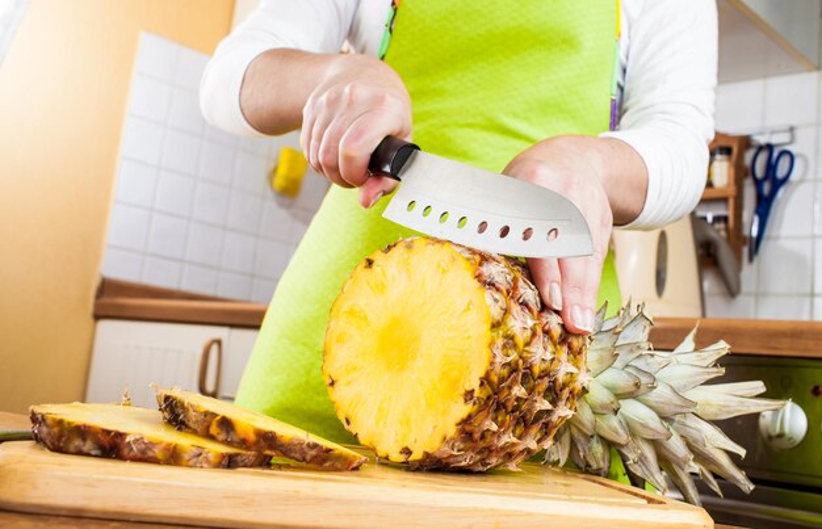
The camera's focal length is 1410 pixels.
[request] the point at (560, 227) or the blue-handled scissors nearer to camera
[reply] the point at (560, 227)
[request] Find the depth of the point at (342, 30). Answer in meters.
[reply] 1.27 m
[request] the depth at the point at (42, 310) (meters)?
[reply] 2.38 m
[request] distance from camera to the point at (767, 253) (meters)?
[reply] 2.39 m
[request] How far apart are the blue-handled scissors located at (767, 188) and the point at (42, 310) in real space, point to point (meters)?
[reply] 1.24 m
